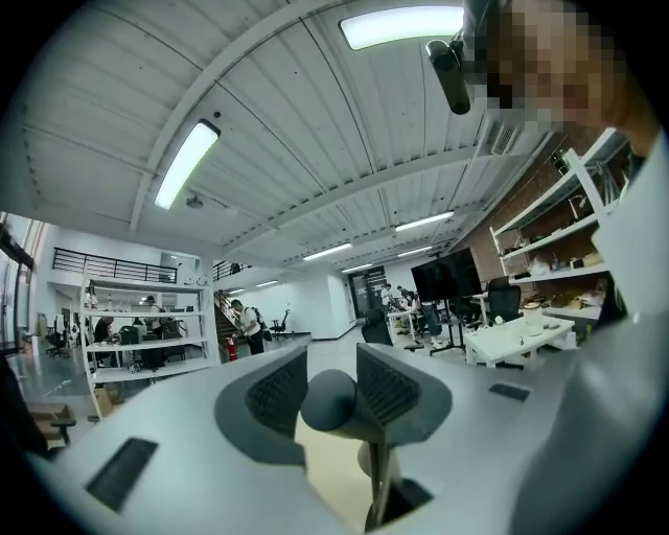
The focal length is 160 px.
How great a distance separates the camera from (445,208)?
321.0 centimetres

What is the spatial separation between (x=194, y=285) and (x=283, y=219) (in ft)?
6.203

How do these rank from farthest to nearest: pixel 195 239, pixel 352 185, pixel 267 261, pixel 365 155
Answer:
pixel 267 261 → pixel 195 239 → pixel 352 185 → pixel 365 155

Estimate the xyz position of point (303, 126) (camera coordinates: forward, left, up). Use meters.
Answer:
(1.205, 0.291, 1.347)

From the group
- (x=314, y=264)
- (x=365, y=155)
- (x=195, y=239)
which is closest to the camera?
(x=365, y=155)

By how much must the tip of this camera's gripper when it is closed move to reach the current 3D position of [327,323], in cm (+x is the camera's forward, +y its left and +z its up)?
(495.1, 22.2, -180.3)

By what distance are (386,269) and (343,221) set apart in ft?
8.967

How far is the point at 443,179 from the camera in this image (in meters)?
2.188

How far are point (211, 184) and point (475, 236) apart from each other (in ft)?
20.816

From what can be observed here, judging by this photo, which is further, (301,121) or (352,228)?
(352,228)

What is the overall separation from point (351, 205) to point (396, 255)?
9.891ft

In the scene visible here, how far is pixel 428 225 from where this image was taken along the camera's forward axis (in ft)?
13.139

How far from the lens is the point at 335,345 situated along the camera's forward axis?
4633mm

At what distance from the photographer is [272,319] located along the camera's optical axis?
18.529 ft

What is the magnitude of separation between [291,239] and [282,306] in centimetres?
299.5

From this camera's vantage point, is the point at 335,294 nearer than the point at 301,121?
No

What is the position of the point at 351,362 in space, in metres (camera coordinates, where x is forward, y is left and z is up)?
(3.229, -0.394, -2.127)

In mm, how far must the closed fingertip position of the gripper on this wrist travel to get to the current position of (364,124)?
1918

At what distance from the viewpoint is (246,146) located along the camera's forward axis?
1249 mm

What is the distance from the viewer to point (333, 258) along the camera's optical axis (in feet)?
17.222

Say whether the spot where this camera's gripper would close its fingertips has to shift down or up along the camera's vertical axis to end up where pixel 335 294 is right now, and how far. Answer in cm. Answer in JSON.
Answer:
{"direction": "down", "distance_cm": 83.8}

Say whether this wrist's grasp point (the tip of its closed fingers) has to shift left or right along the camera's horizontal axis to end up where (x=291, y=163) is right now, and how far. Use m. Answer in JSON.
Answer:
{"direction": "left", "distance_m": 0.510}

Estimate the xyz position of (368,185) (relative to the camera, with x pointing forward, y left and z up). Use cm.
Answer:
(200.4, -47.0, 112.8)

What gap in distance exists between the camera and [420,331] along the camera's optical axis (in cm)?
390.4

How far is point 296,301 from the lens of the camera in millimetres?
5516

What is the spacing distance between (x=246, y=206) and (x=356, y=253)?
380.7 centimetres

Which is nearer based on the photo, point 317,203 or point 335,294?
point 317,203
